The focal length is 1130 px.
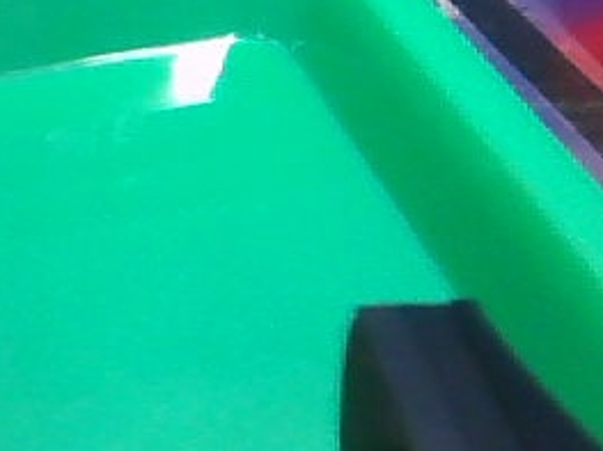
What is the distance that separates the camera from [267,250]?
243 mm

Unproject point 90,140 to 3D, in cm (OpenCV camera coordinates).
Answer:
(-4.9, -1.9, 26.0)

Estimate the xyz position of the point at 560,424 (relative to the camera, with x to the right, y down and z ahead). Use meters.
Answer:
(0.021, 0.016, 0.102)

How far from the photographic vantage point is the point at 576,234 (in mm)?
216

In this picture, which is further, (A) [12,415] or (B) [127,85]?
(B) [127,85]

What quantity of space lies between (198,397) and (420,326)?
10.6 centimetres

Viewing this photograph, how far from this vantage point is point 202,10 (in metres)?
0.286

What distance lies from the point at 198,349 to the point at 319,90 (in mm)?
83

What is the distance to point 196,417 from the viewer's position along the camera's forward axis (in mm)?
213

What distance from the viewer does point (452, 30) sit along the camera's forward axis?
0.257m

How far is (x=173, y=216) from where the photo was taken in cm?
24.7

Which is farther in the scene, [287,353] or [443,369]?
[287,353]

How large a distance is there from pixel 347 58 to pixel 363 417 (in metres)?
0.167

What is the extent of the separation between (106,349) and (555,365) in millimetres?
82

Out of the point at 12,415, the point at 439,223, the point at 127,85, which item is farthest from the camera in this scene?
the point at 127,85

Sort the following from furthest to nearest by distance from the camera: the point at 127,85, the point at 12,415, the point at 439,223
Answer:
the point at 127,85, the point at 439,223, the point at 12,415

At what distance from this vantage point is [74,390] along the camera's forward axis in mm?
214

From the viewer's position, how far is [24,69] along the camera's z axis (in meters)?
0.275

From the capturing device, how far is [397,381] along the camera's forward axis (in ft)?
0.358

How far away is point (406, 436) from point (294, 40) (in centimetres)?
19.5

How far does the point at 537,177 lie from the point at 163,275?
2.97 inches

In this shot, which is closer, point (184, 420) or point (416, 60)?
point (184, 420)

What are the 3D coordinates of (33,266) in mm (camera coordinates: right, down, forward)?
(-55, 9, 233)
